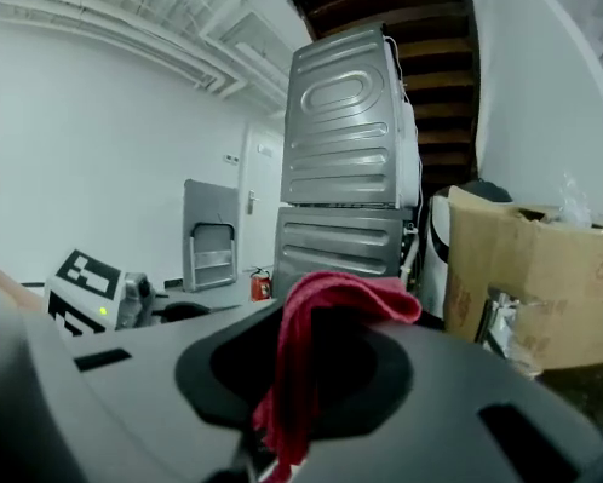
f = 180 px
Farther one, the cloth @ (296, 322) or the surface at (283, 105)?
The surface at (283, 105)
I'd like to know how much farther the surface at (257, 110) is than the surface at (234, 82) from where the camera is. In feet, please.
2.4 feet
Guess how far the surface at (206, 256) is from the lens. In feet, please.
5.8 feet
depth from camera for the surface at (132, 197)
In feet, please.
4.2 feet
